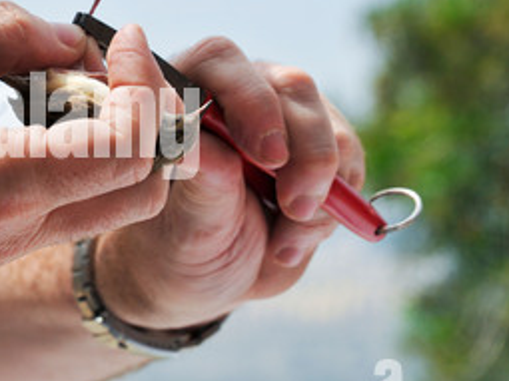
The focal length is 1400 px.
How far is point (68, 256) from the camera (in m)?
0.664
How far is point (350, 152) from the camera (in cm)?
60.5
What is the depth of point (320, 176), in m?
0.560
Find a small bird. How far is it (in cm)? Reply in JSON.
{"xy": [88, 104], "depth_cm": 47.9}
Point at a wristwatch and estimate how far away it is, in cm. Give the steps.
Position in the image: (120, 328)
Edges: (72, 278), (182, 350)
Apparent size = sqrt((182 - 72)^2 + (350 - 278)^2) = 131 px
Physical size ≈ 6.1 cm
Depth = focal length * physical size / apparent size = 1400 * 6.1 / 131 = 65.2 cm
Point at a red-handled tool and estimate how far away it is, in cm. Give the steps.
Position in the image: (262, 176)
Edges: (74, 20), (390, 232)
Apparent size = sqrt((390 - 74)^2 + (232 - 20)^2) = 381 px
Physical size ≈ 15.7 cm
Depth = focal length * physical size / apparent size = 1400 * 15.7 / 381 = 57.7 cm
